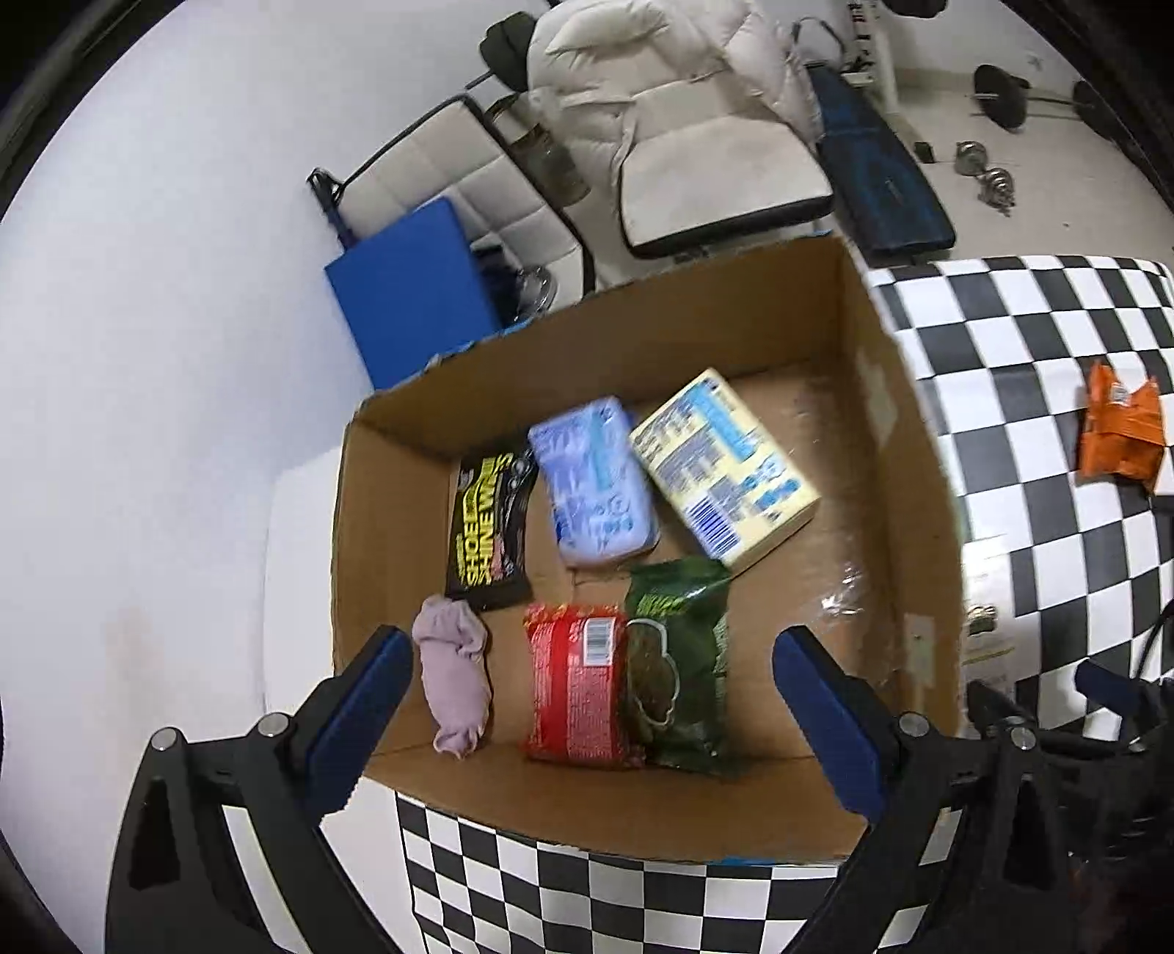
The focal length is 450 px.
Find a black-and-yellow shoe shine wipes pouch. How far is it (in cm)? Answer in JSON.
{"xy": [489, 531], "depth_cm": 31.5}
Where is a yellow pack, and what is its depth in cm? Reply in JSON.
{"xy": [723, 466], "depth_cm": 21.9}
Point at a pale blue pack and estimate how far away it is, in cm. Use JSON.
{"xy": [593, 492], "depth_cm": 27.2}
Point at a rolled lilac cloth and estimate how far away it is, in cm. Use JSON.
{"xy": [451, 678], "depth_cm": 28.5}
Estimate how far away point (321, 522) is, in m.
0.508
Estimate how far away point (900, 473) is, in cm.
17.3
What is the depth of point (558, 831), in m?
0.159
